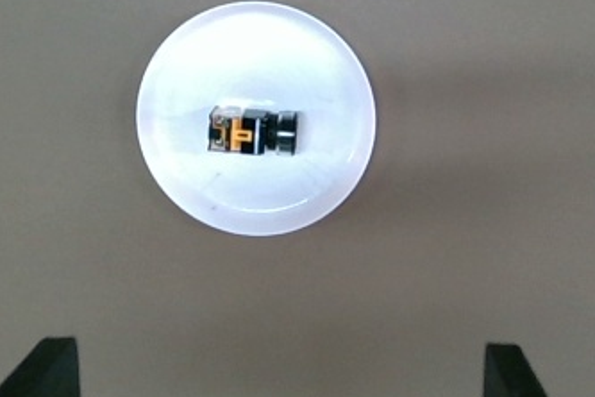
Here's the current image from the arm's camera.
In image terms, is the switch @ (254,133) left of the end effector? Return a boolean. true
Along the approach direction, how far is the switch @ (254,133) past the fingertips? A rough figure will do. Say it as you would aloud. thirty-six centimetres
